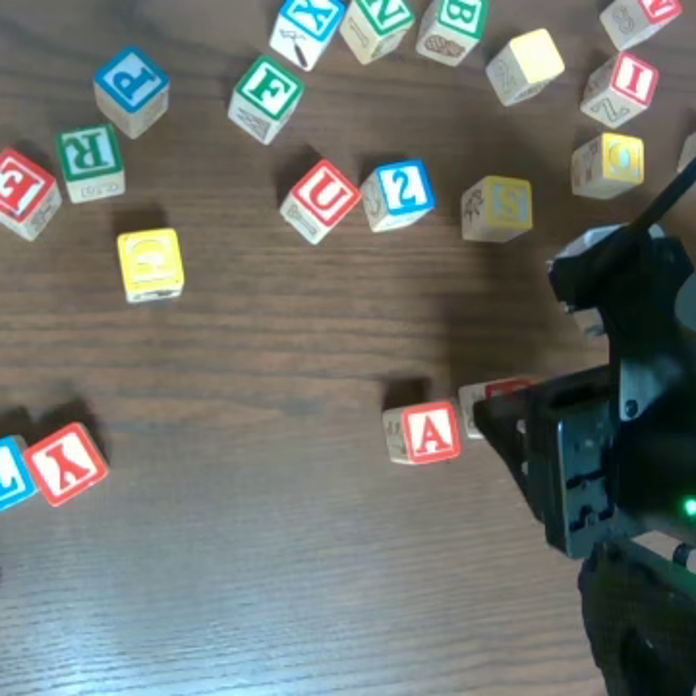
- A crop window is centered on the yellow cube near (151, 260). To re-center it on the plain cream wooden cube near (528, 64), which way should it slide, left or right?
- right
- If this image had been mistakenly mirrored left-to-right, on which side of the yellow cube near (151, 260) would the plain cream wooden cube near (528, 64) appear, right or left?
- left
